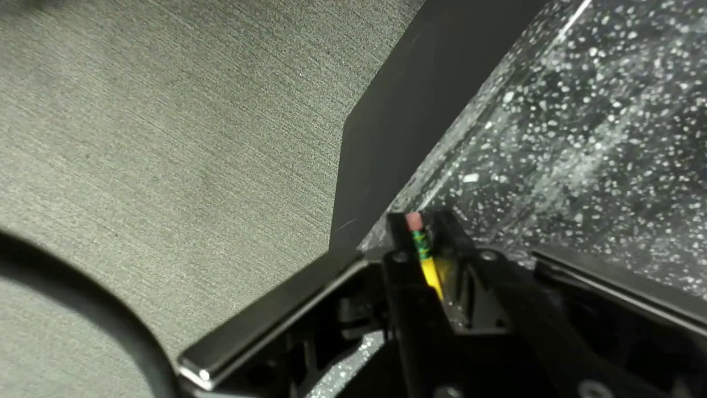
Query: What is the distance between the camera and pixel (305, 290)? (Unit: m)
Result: 0.108 m.
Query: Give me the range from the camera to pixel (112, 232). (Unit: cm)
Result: 112.0 cm.
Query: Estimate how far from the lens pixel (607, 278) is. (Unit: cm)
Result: 11.3 cm.
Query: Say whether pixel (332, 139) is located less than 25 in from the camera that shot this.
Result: No.
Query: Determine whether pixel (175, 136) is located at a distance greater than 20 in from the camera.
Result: Yes.
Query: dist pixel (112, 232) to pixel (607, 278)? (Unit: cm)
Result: 124.9 cm.
